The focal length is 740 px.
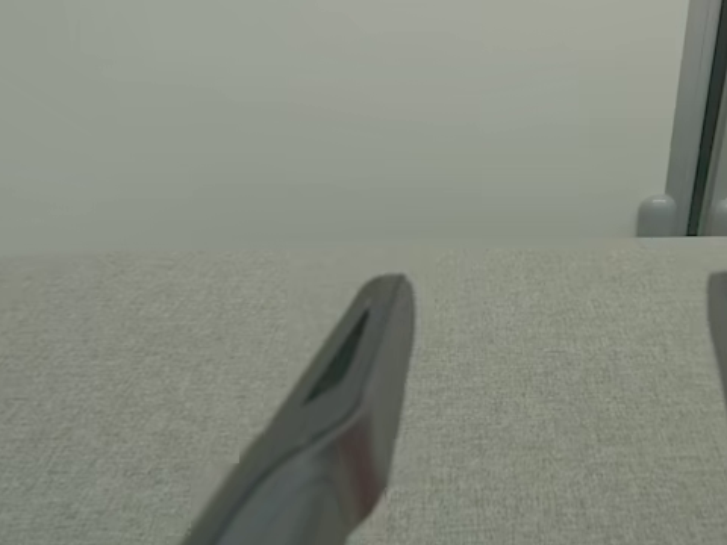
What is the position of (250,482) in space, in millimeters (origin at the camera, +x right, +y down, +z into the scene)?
(-10, 21, 79)

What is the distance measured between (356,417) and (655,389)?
23.0cm

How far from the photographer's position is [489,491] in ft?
0.824

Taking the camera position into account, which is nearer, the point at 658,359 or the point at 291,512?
the point at 291,512

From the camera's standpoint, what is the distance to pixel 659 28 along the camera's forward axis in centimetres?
62.4

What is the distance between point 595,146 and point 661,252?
32.6 cm

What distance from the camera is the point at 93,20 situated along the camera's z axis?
0.710 m

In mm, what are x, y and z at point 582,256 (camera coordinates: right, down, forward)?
(119, -9, 396)

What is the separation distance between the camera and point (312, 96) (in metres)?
0.714

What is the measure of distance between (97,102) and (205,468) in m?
0.551

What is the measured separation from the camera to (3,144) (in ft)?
2.585

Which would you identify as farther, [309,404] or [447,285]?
[447,285]

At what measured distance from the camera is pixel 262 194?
0.778 m

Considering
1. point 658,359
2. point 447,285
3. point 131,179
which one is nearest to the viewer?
point 658,359

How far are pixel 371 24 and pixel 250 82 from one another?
4.91 inches

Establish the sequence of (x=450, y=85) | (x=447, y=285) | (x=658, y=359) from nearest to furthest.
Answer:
(x=658, y=359)
(x=447, y=285)
(x=450, y=85)

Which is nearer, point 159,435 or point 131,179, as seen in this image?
point 159,435

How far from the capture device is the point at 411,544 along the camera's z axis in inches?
9.42

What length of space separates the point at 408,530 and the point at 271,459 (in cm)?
17.5

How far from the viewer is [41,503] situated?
0.281 meters

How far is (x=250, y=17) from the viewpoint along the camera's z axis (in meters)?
0.685

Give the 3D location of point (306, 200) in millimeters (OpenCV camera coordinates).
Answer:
(-52, -73, 774)

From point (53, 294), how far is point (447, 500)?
25.2 centimetres
